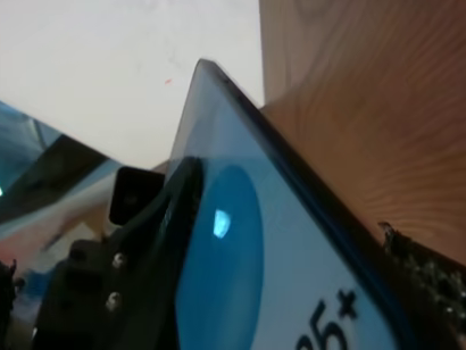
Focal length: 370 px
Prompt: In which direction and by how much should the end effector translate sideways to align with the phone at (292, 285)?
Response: Estimate: 2.0 centimeters to the right.

